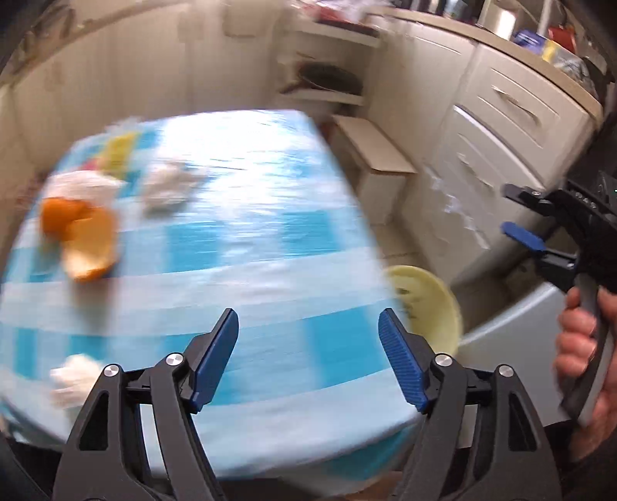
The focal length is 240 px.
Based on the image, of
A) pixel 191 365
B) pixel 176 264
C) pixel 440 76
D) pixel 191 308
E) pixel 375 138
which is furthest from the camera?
pixel 375 138

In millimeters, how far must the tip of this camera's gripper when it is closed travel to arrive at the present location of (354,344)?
65

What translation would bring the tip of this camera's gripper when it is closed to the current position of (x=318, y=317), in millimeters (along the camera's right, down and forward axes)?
(9, 17, 50)

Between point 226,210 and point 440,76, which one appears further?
point 440,76

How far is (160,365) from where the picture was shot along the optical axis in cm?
6.6

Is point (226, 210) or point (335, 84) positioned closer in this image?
point (226, 210)

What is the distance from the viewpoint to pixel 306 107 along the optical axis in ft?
2.788

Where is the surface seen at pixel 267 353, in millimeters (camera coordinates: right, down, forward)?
(-28, 74, 158)

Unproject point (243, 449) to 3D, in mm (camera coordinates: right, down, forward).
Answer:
(-41, 130, 111)

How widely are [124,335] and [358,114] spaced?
1.086 meters

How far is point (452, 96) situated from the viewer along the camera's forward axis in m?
0.461

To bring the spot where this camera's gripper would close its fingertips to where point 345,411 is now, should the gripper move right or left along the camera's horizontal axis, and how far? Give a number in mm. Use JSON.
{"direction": "right", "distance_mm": 27}

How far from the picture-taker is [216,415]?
4.86 inches

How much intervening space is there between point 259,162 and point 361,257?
17.9cm

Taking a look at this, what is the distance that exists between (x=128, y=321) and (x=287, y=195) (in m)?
0.206

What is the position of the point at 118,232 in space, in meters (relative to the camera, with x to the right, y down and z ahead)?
(-0.201, -0.019, 0.195)

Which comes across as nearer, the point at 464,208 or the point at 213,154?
the point at 213,154

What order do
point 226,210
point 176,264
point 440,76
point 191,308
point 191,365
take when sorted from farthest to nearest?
point 440,76 > point 226,210 > point 176,264 > point 191,308 > point 191,365

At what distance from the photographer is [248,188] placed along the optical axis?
258 millimetres

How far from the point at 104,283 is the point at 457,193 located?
2.427ft

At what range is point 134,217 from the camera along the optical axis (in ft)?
0.686

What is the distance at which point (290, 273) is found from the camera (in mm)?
202

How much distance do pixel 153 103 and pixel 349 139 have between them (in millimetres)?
894

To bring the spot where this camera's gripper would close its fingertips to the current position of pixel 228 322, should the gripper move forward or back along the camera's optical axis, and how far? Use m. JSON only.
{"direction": "back", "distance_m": 0.030}

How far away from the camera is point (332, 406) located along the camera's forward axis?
138 millimetres

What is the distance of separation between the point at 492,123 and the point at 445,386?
0.619 m

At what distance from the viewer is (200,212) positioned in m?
0.228
